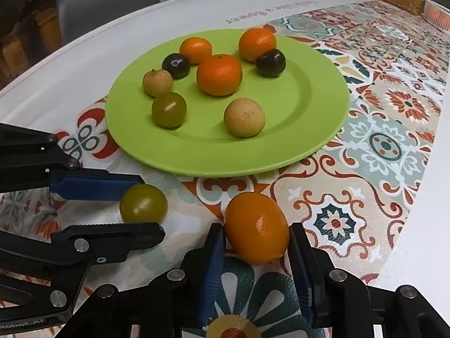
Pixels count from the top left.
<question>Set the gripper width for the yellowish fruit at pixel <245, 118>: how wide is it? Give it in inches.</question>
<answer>1.1 inches</answer>
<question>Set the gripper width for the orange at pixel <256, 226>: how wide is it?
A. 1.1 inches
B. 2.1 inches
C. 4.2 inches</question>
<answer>A</answer>
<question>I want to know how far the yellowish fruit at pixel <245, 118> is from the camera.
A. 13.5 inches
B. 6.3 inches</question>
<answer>B</answer>
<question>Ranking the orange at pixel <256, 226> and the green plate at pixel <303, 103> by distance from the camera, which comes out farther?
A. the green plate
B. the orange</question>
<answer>A</answer>
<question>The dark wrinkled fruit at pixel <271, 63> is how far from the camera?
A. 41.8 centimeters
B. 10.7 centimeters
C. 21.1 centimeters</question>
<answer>C</answer>
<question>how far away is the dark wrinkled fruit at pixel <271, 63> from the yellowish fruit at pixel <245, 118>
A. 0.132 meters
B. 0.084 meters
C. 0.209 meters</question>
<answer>B</answer>
